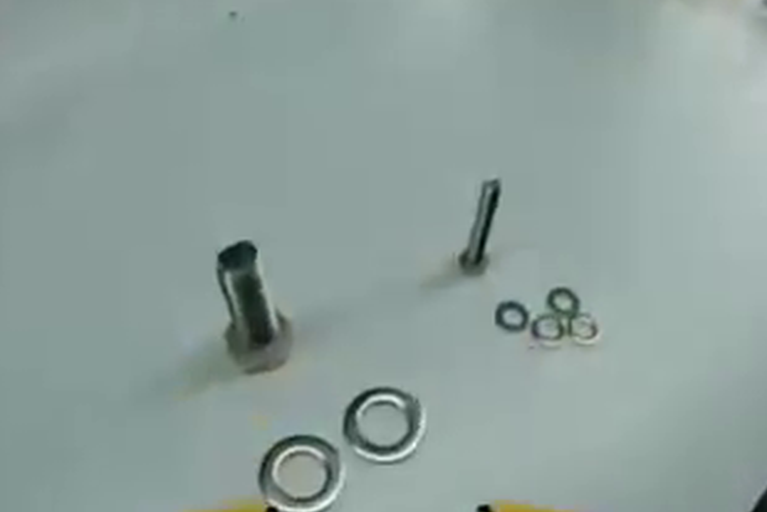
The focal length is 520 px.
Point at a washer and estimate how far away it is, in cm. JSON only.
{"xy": [382, 396], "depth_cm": 23.2}
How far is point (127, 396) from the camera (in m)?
0.225
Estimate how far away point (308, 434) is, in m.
0.220
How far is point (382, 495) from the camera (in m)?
0.204
